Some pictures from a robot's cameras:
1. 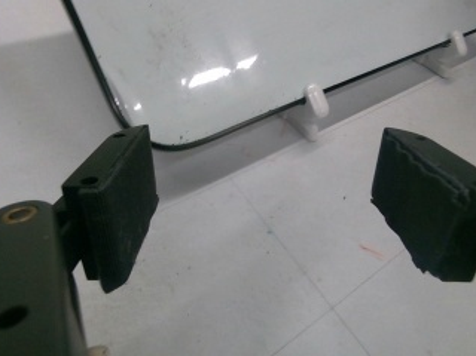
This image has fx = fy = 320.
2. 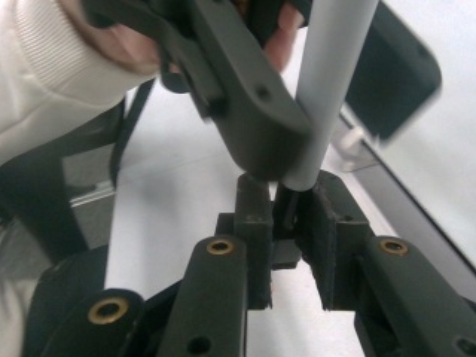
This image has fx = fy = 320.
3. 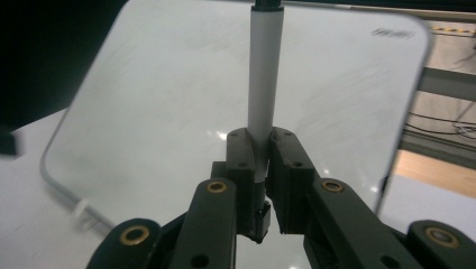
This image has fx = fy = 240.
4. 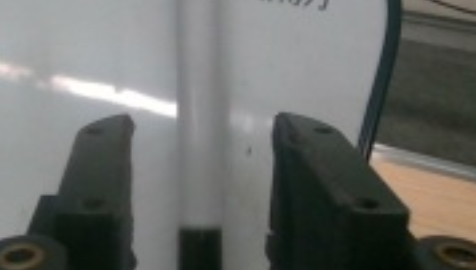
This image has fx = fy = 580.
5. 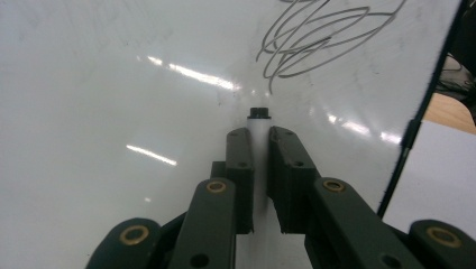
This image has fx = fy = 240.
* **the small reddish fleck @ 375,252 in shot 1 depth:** 7.0 inches
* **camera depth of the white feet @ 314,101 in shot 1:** 7.9 inches
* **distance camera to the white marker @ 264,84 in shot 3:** 3.6 inches
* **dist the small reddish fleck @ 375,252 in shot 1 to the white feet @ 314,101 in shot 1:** 3.8 inches
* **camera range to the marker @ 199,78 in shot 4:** 5.4 inches
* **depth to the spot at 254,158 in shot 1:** 8.3 inches
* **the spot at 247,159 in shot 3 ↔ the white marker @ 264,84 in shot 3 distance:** 1.1 inches
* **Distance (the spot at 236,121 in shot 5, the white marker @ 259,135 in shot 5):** 0.8 inches
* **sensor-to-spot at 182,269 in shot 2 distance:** 9.2 inches
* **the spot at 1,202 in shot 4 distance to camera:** 5.7 inches
